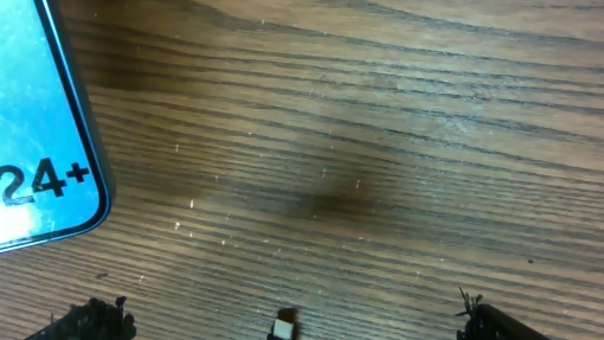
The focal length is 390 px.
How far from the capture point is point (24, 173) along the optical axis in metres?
0.08

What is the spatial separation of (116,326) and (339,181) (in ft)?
0.28

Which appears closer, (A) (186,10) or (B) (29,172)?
(B) (29,172)

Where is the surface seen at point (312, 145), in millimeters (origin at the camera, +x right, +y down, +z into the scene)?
(4, -9, 144)

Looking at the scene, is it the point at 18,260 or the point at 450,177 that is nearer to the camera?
the point at 450,177

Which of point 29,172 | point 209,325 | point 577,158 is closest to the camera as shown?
point 29,172

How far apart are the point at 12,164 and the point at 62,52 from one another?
0.03 metres

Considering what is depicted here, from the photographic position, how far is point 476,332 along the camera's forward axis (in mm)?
90

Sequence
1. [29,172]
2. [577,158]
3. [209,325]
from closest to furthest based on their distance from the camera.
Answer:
[29,172]
[577,158]
[209,325]

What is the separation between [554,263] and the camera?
0.13m

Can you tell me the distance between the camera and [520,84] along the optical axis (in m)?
0.13

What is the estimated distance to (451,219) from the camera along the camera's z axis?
0.446 feet

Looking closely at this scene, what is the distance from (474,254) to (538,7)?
8.7cm

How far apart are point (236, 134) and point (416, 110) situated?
0.221ft

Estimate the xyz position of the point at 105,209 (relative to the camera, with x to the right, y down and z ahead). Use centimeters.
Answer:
(-4.3, 0.9, 8.3)

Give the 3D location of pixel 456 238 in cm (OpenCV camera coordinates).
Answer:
(5.5, 2.4, 13.6)

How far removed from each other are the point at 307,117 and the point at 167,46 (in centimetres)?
6.3

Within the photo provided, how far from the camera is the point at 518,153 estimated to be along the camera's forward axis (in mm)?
133

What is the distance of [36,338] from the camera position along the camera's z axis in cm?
6.8

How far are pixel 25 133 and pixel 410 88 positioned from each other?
11.5 cm

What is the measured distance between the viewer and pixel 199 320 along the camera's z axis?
152mm

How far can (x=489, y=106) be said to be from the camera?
5.27 inches
